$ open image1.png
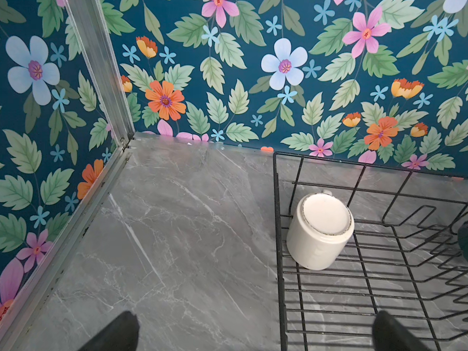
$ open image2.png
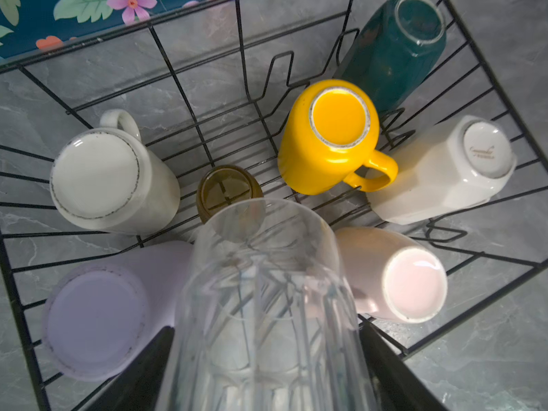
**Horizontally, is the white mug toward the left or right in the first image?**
right

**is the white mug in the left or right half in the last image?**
right

